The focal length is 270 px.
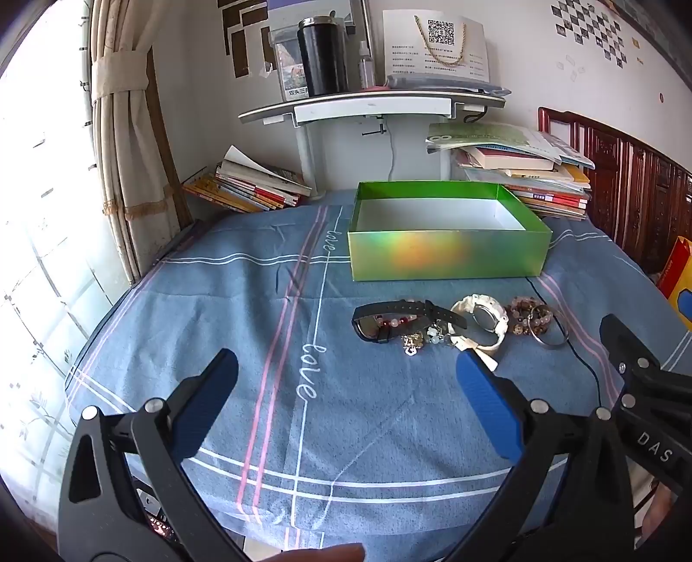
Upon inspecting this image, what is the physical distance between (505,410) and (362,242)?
26.5cm

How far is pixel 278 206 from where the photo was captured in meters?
0.588

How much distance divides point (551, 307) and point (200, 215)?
0.756 m

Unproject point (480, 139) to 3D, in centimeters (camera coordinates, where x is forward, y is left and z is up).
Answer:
(37.8, -23.6, 23.5)

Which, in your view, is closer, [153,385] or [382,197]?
[153,385]

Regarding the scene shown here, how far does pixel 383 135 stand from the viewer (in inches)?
24.34

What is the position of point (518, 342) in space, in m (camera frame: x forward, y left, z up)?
(0.236, -0.185, -0.073)

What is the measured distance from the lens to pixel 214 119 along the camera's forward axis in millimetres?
595

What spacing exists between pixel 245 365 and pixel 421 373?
17.8 cm

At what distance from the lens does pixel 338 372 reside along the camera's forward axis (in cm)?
24.3

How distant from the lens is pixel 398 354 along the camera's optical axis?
0.252 meters

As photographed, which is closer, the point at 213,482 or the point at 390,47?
the point at 213,482

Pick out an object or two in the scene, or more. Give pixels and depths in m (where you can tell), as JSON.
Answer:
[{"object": "small charm bracelet", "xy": [422, 340]}, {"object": "black watch", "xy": [389, 318]}, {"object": "black flask", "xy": [322, 56], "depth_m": 0.331}, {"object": "white shelf", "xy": [372, 106], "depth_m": 0.343}, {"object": "white watch", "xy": [485, 322], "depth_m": 0.265}, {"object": "empty shiny green box", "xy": [450, 255], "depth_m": 0.310}]

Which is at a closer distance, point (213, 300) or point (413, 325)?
point (413, 325)

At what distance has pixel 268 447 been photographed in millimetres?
182

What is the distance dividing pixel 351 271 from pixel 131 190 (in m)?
0.455

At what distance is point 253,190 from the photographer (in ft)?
1.865

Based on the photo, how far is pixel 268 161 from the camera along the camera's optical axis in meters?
0.672
